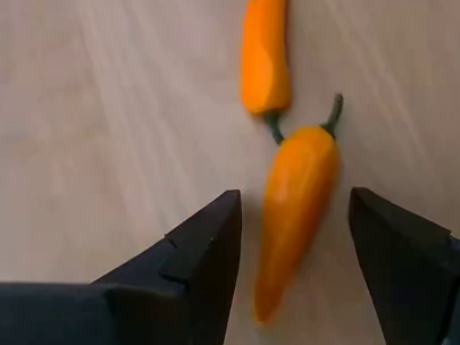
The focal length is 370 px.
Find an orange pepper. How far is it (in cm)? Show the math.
Location: (265, 68)
Edges: (242, 41), (284, 41)
Span in pixels = 284 - 242 = 42 px
True span ~ 1.3 cm
Depth = focal length * true span / span in pixels = 370 * 1.3 / 42 = 11.5 cm
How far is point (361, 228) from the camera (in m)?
0.100
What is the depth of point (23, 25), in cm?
12.9
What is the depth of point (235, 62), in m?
0.120
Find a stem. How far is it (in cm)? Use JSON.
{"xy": [333, 120], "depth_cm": 11.4}
